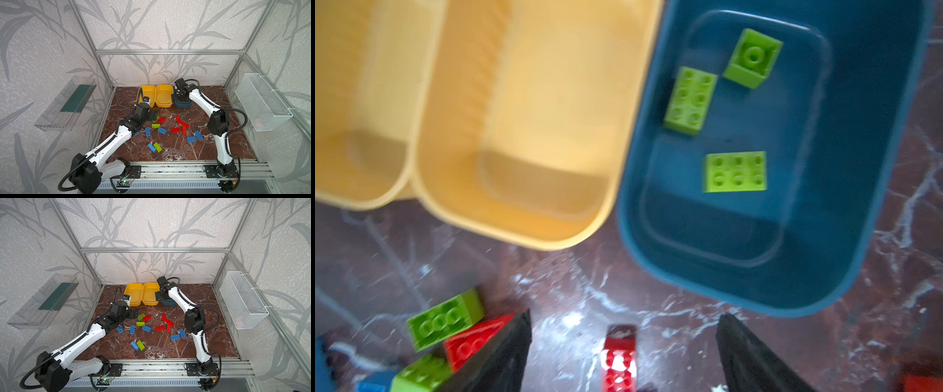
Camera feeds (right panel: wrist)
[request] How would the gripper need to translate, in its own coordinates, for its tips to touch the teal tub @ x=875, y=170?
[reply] 170mm right; 37mm up; 74mm forward
